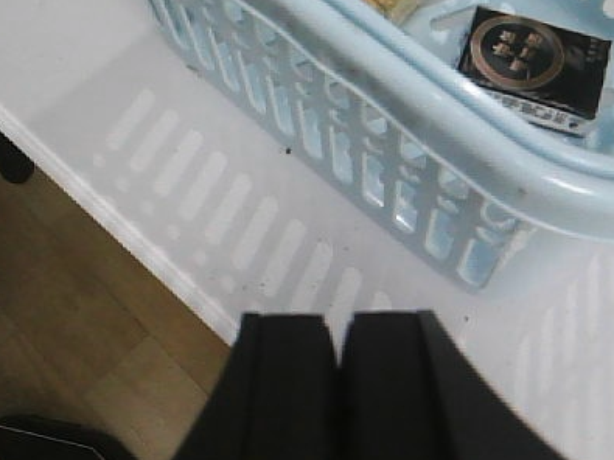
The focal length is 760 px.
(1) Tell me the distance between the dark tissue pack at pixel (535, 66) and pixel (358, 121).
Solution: 5.6 inches
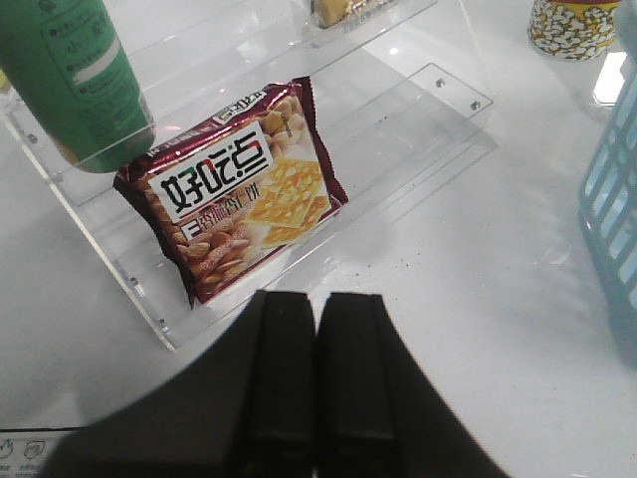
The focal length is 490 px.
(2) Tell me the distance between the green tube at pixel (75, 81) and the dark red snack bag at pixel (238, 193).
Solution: 4.6 inches
